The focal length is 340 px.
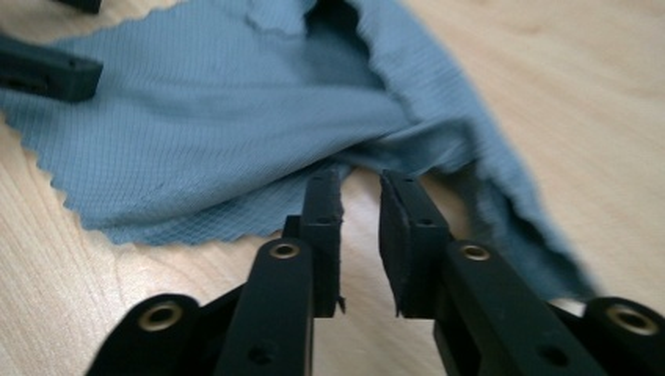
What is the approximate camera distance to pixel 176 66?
0.171 metres

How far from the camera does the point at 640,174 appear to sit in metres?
0.152

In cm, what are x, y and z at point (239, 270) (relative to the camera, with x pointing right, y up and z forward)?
(-3.6, -3.2, 13.2)

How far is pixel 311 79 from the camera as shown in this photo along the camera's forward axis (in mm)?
169

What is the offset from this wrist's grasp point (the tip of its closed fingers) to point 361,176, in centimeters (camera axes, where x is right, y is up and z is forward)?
(0.4, 1.1, 3.1)

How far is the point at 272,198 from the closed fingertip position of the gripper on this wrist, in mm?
37

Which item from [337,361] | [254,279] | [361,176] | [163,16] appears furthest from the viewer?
[163,16]

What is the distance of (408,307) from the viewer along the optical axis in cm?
7.6

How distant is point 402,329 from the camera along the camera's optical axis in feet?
0.410

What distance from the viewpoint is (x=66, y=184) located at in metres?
0.140

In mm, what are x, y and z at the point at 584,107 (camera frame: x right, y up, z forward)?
(124, 40, 166)

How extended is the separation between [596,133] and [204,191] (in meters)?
0.177

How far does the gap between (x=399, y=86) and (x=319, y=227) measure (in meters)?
0.081

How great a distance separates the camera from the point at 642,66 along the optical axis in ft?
0.582

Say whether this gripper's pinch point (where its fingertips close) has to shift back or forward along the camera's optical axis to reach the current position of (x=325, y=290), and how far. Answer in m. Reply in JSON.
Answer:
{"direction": "back", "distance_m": 0.036}

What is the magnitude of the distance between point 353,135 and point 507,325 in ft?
0.275

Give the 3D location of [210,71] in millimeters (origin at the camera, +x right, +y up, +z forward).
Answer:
(-61, 59, 171)

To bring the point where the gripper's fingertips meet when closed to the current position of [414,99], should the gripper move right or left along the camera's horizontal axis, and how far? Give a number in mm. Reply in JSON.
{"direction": "right", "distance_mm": 23}

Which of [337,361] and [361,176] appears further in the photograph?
[361,176]

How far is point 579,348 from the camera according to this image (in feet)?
0.154

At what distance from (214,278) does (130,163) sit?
5.9 centimetres

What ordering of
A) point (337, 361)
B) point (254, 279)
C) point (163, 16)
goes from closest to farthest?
point (254, 279) < point (337, 361) < point (163, 16)

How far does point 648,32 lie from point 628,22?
0.011 meters

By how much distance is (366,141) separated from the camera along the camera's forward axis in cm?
13.2

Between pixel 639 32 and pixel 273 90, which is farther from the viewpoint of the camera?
pixel 639 32

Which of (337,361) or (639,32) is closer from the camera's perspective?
(337,361)

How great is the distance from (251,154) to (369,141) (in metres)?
0.045
